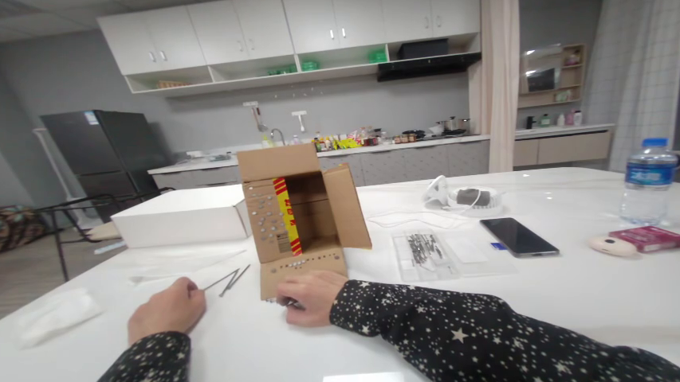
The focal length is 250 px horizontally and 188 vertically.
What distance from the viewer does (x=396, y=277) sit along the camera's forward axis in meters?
0.446

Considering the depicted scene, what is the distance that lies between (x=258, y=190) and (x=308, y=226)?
0.236 meters

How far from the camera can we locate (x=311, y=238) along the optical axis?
676mm

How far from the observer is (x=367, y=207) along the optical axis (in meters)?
0.815

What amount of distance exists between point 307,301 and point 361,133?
2325 millimetres

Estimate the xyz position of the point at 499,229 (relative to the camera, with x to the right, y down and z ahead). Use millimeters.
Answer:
(353, 115, 535)

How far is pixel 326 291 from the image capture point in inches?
14.40

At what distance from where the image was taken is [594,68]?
2264 mm

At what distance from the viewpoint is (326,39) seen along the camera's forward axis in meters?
2.029

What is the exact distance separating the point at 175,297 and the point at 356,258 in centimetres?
30.5

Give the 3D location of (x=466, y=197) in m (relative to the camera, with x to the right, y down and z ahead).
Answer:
(0.335, 0.021, 0.638)

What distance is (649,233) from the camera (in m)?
0.414

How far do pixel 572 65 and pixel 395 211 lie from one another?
3.263 m

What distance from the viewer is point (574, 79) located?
2.371 meters

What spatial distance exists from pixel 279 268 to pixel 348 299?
0.175m

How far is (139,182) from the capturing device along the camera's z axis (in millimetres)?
2835

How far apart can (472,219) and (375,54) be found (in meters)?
2.352

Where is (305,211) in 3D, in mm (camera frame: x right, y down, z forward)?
(-88, 69, 672)
